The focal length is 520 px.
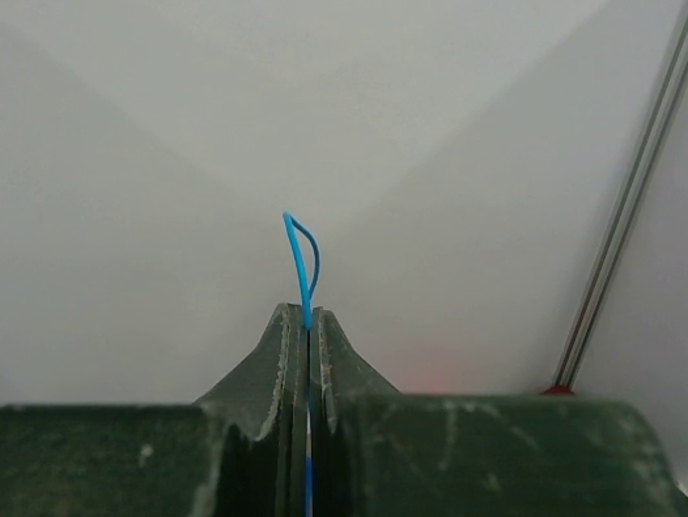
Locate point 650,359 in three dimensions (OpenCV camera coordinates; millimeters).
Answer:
(533, 175, 915)

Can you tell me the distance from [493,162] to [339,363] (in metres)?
0.78

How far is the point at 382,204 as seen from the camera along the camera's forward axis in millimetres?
788

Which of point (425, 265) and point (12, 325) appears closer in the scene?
point (12, 325)

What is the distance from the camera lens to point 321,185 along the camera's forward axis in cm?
74.0

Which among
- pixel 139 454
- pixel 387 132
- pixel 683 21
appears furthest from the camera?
pixel 683 21

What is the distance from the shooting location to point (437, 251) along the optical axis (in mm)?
863

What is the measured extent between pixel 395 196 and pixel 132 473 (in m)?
0.77

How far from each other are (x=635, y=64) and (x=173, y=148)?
0.71 meters

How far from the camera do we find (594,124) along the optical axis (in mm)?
845

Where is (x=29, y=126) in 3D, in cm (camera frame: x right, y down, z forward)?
(-37.3, -15.7, 58.5)

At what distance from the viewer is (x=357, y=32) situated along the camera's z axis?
0.66 metres

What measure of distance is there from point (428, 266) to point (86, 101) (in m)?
0.56

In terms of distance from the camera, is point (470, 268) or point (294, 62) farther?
point (470, 268)

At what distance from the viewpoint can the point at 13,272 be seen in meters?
0.66

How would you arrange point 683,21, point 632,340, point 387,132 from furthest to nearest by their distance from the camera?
1. point 632,340
2. point 683,21
3. point 387,132

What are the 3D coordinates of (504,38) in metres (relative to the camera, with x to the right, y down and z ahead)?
(0.225, -0.309, 0.725)

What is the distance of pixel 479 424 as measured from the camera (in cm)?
3.3

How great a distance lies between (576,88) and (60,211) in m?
0.77

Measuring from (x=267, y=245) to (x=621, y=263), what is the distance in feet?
2.14

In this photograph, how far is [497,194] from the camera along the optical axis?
84.8cm

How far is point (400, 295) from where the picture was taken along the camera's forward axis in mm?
880

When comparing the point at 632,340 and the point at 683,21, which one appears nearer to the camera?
the point at 683,21
